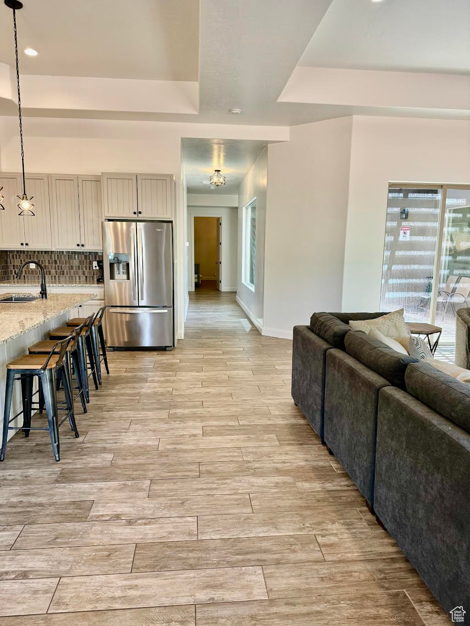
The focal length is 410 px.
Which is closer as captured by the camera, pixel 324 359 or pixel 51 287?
pixel 324 359

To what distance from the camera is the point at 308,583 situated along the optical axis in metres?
1.76

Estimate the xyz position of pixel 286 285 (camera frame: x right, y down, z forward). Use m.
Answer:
(0.79, -0.43, 6.22)

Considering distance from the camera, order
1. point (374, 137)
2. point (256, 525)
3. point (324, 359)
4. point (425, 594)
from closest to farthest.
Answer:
point (425, 594), point (256, 525), point (324, 359), point (374, 137)

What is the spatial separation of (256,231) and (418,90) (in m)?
3.25

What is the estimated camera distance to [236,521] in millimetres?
2150

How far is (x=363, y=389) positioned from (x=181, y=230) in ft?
15.4

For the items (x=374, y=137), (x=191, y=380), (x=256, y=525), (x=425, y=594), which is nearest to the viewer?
(x=425, y=594)

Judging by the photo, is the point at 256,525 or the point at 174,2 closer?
the point at 256,525

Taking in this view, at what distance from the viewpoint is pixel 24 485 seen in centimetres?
246

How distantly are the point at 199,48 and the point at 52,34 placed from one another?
1528 mm

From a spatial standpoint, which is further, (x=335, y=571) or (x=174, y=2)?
(x=174, y=2)

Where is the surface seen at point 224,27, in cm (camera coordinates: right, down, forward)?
(-8, -223, 316)

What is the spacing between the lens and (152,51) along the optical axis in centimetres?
427

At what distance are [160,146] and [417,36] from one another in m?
3.39

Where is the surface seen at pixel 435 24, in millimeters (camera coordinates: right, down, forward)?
(1826, -2632, 3697)

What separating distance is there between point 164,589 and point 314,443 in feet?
5.35

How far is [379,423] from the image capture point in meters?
2.02

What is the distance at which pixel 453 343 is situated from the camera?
5969 mm

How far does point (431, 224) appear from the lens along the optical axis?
5695 millimetres

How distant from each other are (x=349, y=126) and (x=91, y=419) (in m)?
4.75

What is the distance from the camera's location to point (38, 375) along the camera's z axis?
2.81 meters

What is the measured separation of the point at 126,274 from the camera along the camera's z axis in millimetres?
5492
